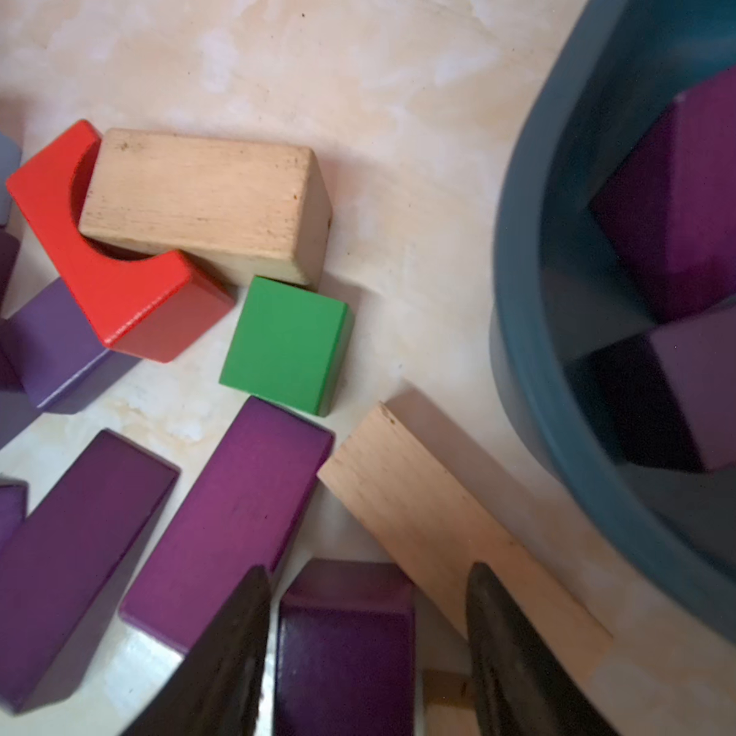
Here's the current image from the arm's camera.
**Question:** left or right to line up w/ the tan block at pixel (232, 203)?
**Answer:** Left, judging by the image.

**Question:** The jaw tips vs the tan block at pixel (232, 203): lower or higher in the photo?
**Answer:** In the photo, the jaw tips appear lower than the tan block at pixel (232, 203).

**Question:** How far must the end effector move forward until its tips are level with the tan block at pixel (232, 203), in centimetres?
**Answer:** Approx. 4.8 centimetres.

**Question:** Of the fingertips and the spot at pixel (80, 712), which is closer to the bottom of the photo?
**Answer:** The spot at pixel (80, 712) is closer to the bottom edge than the fingertips.

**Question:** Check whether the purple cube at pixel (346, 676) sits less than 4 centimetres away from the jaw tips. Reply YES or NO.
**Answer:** YES.

